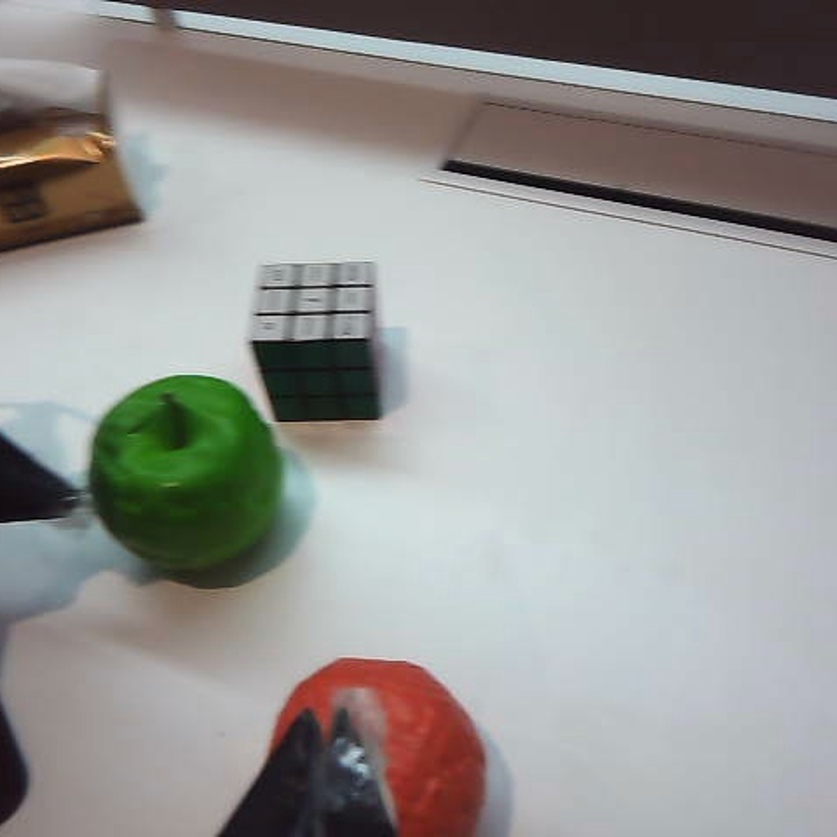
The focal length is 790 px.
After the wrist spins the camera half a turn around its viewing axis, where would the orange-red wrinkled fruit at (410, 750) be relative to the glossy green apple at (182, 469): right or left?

left

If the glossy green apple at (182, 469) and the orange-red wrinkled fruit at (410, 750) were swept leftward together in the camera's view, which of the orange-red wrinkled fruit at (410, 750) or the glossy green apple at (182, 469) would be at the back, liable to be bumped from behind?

the orange-red wrinkled fruit

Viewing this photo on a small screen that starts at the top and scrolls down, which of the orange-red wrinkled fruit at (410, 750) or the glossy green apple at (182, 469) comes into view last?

the orange-red wrinkled fruit

